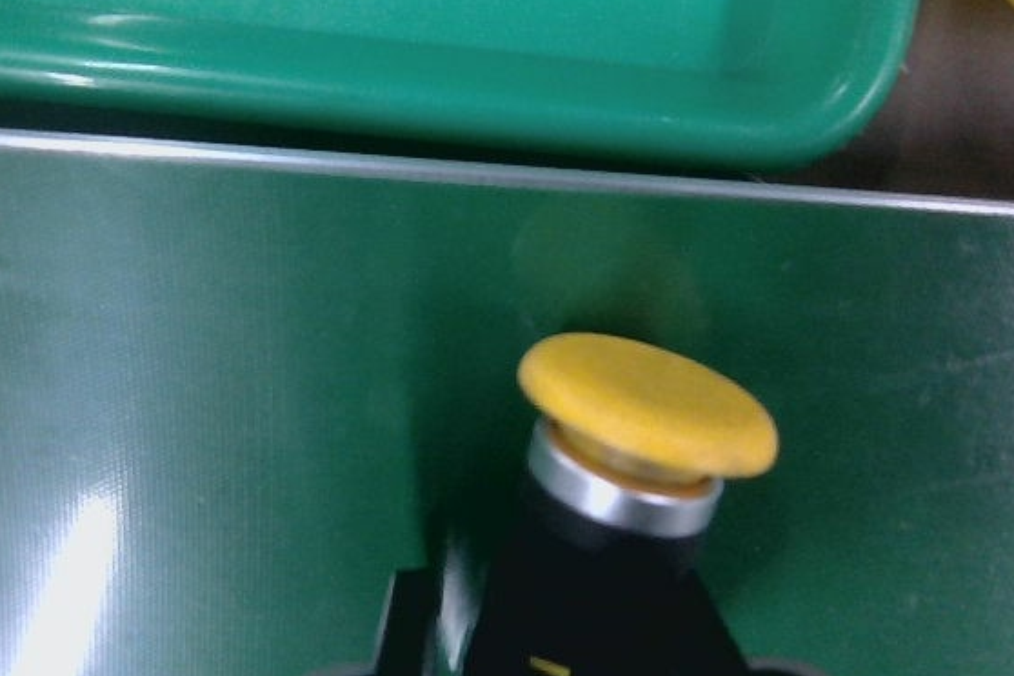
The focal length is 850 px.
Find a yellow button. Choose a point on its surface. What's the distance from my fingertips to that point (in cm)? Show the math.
Where the fingertips would meet: pixel (542, 618), depth ≈ 16.0 cm
Yellow button: pixel (635, 409), depth ≈ 12.0 cm
Ahead = object depth - fingertip depth = 12.0 - 16.0 = -4.0 cm
Right of the fingertips ≈ 1.0 cm
Down from the fingertips ≈ -4.4 cm
Distance = sqrt(ahead^2 + right^2 + down^2) = sqrt((-4.0)^2 + 1.0^2 + (-4.4)^2) = 6.0 cm
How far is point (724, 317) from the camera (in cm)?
14.3
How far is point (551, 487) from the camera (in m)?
0.126
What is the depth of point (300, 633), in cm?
15.8
